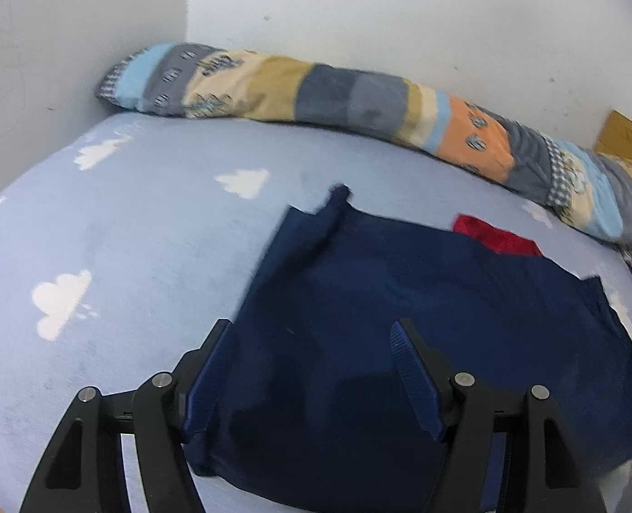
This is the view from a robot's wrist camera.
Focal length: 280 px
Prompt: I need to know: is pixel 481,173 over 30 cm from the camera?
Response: yes

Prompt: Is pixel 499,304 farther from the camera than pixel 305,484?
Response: yes

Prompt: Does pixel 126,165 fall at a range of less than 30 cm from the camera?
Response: no

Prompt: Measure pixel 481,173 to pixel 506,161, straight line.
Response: approximately 6.5 cm

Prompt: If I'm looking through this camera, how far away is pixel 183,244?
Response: approximately 28.0 cm

